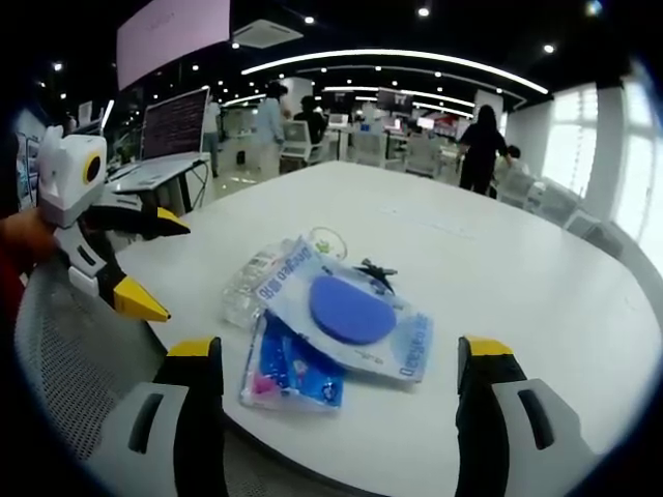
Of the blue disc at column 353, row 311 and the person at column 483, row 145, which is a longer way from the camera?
person
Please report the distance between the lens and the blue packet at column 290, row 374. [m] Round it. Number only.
0.17
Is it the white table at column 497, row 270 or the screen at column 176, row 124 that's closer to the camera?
white table
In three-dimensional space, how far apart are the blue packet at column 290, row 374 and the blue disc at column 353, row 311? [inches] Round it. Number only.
4
